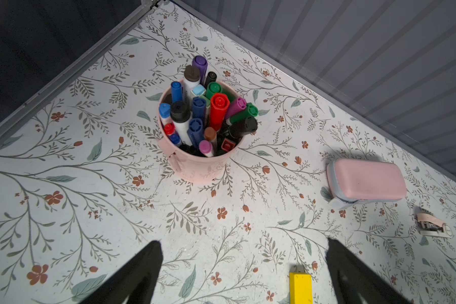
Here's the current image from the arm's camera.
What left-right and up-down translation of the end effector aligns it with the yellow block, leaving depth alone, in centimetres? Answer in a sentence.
Shift it 8.2cm right and 17.8cm down.
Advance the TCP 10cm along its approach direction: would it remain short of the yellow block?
No.
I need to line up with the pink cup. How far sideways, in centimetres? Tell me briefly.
Probably 5.6cm left.
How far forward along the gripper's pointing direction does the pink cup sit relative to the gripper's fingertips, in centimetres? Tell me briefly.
Still 9.7cm.
